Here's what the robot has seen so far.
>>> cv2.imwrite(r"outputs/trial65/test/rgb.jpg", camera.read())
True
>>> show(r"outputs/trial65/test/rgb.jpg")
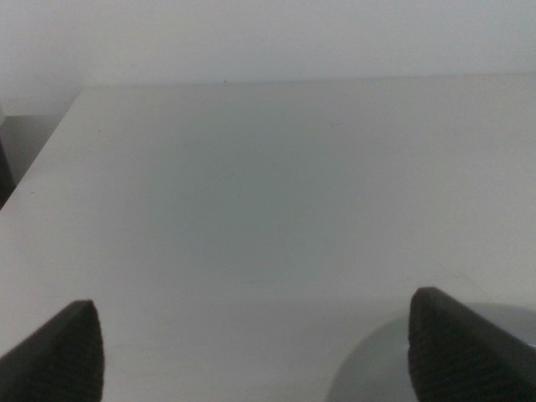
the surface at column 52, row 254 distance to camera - 35.3 cm
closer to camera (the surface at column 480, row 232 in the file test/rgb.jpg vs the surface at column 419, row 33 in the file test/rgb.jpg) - The surface at column 480, row 232 in the file test/rgb.jpg
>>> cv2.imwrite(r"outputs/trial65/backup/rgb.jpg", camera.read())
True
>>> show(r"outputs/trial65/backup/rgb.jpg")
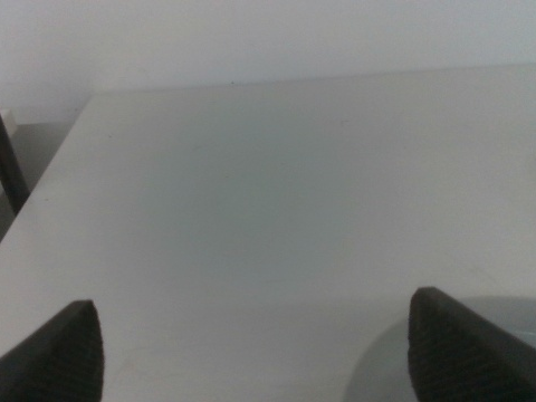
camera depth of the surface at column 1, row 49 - 59.8 cm
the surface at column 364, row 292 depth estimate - 31.2 cm
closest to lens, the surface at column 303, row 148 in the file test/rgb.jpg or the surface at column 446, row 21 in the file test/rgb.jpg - The surface at column 303, row 148 in the file test/rgb.jpg
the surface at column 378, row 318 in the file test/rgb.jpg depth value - 29.8 cm
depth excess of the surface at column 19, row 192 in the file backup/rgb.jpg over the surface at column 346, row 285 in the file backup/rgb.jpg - 12.7 cm
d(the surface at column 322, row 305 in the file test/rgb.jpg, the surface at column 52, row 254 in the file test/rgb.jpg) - 19.2 cm
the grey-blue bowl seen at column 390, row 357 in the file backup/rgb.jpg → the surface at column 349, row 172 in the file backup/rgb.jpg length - 19.7 cm
